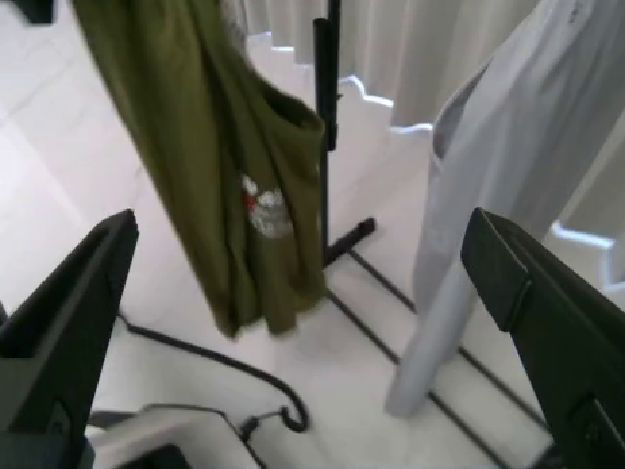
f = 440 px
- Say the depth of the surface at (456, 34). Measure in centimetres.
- Estimated at 130.9 centimetres.
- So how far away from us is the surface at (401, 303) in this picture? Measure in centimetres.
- About 123.6 centimetres from the camera.
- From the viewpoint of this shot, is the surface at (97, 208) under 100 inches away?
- yes
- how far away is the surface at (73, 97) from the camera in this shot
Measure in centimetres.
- Around 184.2 centimetres.
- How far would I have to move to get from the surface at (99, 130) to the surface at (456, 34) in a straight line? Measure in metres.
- Best guess: 1.365 metres.
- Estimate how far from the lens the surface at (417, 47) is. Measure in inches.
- 54.4 inches.
